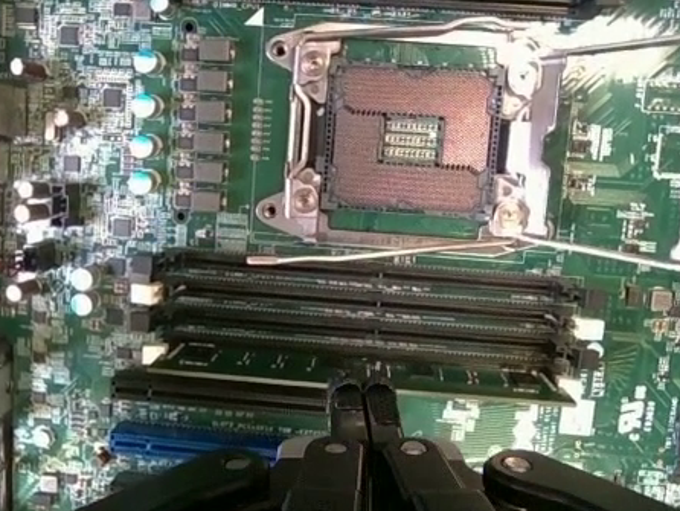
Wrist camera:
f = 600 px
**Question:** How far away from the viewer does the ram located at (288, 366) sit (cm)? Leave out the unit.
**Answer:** 20.1

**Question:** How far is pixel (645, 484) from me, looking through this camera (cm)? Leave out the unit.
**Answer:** 22.5

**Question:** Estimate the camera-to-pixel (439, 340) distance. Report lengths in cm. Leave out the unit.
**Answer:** 21.6

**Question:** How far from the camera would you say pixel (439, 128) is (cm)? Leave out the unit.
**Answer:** 20.6

